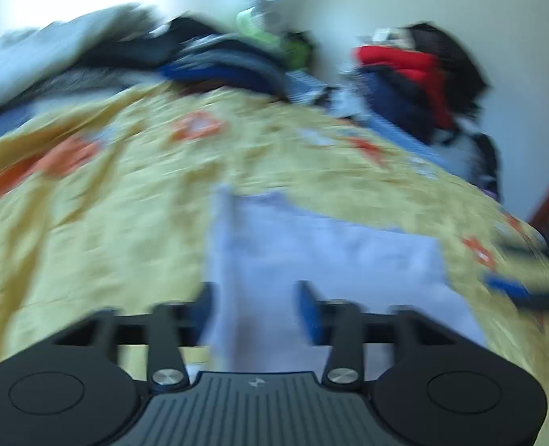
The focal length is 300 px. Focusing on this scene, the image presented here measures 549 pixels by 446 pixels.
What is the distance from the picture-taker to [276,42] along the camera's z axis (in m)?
1.822

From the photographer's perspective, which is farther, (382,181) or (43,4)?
(43,4)

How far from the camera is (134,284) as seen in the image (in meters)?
0.211

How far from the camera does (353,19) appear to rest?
2033 millimetres

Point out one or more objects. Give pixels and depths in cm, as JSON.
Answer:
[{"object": "small pale lilac garment", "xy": [324, 255], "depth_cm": 31.1}, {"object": "yellow flowered bedspread", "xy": [80, 231], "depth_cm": 23.1}]

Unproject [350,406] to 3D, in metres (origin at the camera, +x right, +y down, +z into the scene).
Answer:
(0.016, 0.037, 0.051)

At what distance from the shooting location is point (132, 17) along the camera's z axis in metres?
0.700

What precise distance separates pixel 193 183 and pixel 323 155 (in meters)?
0.257

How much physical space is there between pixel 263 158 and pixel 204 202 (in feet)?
0.503

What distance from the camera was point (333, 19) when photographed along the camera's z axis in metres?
2.140

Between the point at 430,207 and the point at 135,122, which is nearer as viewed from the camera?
the point at 135,122

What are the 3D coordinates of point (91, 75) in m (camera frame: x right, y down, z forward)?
(-0.422, -0.345, 0.539)

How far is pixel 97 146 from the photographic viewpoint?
0.335m

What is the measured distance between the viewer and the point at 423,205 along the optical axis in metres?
0.512

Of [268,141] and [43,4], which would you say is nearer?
[268,141]

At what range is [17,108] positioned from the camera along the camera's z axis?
389 millimetres

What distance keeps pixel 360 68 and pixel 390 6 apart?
2.936ft

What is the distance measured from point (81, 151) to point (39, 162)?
0.205 feet
